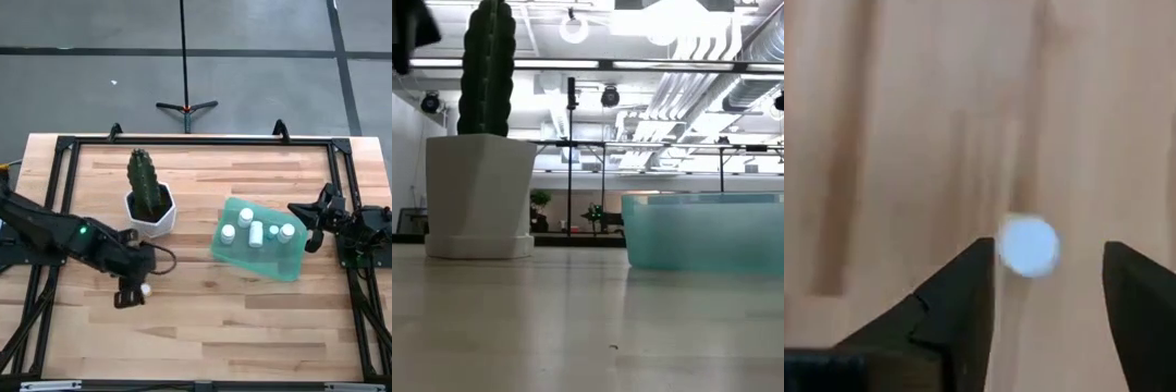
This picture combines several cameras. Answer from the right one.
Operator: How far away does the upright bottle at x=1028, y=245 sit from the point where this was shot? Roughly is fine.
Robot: 21 cm, roughly.
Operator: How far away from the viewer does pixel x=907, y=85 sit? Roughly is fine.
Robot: Estimated at 27 cm.
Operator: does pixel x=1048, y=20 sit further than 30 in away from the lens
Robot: no
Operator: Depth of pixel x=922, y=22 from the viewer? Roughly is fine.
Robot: Approximately 27 cm.
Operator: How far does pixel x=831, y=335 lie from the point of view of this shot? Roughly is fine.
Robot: 26 cm, roughly.
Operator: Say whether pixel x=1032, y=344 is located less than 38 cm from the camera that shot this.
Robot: yes
